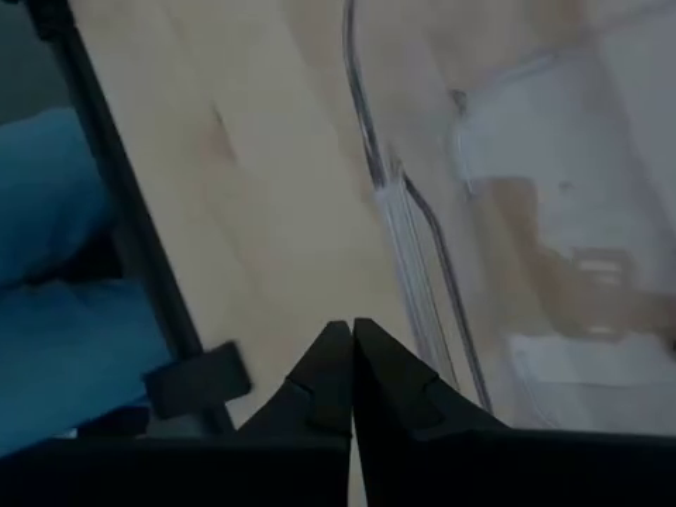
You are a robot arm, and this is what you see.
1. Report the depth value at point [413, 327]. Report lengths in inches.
About 7.3 in from the camera.
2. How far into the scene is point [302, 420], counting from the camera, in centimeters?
It's 6.0 cm away.
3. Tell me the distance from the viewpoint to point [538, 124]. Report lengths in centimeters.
I'd say 16.9 cm.
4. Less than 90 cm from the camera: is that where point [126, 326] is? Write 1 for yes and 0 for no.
1
